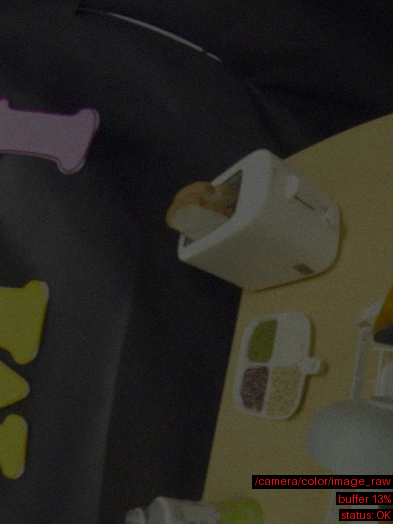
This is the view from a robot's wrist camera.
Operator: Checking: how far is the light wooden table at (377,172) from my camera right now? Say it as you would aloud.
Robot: fifty-two centimetres
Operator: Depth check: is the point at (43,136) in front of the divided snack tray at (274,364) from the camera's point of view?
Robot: no
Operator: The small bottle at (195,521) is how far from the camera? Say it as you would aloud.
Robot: forty centimetres
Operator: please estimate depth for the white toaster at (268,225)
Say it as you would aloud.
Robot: forty-six centimetres
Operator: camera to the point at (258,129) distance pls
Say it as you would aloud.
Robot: ninety-seven centimetres
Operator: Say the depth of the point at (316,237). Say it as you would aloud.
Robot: forty-nine centimetres
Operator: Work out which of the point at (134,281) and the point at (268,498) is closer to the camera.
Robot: the point at (268,498)
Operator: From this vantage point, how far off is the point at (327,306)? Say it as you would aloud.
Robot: fifty-one centimetres
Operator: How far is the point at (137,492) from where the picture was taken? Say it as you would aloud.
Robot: fifty-eight centimetres
